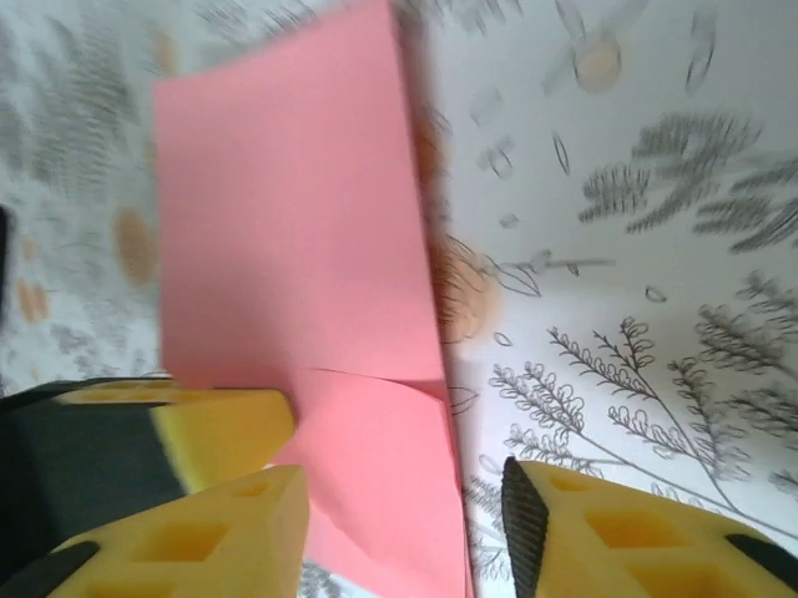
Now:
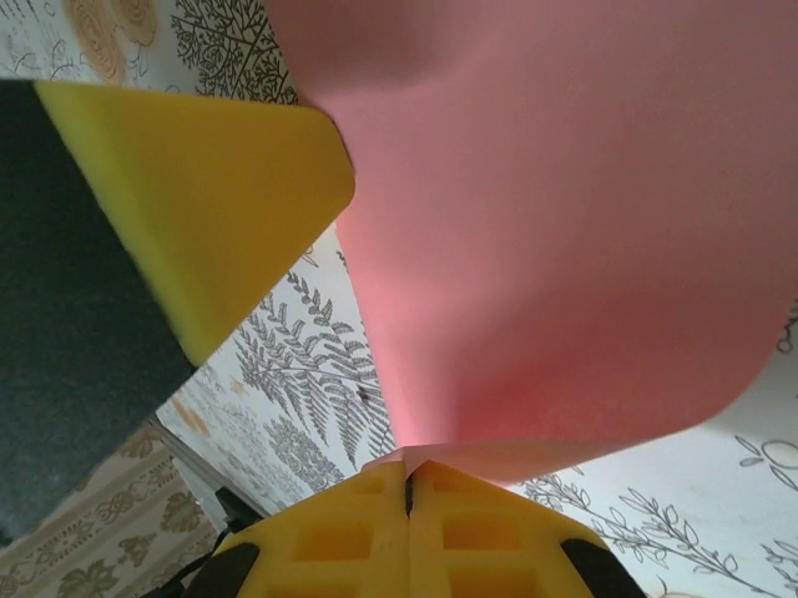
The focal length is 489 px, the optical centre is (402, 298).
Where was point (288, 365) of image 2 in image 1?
hidden
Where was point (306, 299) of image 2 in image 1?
hidden
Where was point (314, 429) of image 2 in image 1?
hidden
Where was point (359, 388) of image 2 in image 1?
hidden
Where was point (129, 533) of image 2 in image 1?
out of view
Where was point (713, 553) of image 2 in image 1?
out of view
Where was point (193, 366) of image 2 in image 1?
moved
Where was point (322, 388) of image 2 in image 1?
hidden
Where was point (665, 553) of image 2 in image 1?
out of view
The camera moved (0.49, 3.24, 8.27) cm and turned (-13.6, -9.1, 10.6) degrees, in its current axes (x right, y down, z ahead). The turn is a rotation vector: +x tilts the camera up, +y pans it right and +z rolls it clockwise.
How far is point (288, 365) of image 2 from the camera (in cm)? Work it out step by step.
In image 1: hidden, so can't triangulate
Estimated depth ≈ 20.1 cm
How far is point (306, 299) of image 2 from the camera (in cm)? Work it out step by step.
In image 1: hidden, so can't triangulate
Estimated depth ≈ 16.2 cm
